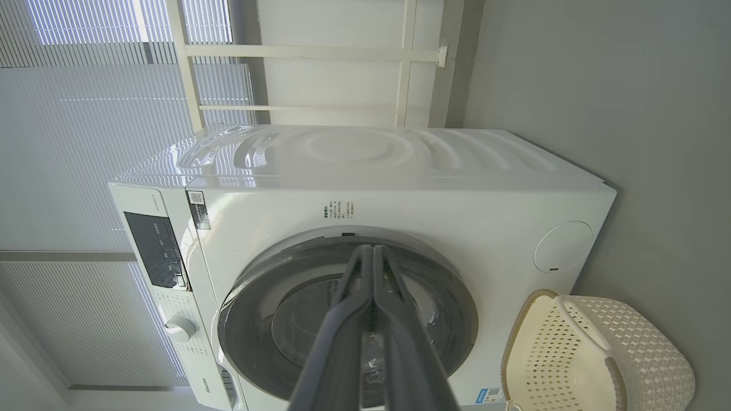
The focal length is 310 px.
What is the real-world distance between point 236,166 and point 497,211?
434mm

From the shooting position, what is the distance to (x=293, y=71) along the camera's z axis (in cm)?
111.1

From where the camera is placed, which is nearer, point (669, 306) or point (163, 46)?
point (669, 306)

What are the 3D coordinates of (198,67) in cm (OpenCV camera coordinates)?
(-60.8, -50.2, 108.4)

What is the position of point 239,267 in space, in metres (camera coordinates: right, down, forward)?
(-0.208, 0.102, 0.499)

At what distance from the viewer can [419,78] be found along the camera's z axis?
1.157 m

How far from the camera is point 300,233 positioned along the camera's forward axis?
475 millimetres

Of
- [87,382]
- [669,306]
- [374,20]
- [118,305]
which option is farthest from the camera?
[87,382]

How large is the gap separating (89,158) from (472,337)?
5.524 ft

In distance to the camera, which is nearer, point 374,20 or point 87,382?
point 374,20

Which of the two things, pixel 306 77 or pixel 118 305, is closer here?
pixel 306 77

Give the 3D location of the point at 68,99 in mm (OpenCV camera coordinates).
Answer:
(-1239, -441, 1199)

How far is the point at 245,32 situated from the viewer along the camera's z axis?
1075 millimetres

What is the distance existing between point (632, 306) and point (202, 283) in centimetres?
70.4

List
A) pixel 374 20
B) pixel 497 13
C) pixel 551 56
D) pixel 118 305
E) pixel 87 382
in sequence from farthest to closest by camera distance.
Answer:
pixel 87 382
pixel 118 305
pixel 374 20
pixel 497 13
pixel 551 56

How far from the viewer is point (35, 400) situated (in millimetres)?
1869

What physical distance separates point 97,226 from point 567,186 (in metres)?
1.927

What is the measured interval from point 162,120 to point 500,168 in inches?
53.03

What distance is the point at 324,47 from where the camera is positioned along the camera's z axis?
3.374 ft

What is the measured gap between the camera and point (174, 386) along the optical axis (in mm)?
2041

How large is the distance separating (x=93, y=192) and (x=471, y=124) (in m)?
1.709

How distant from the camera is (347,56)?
3.432 feet

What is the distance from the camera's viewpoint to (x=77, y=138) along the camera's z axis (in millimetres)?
1268
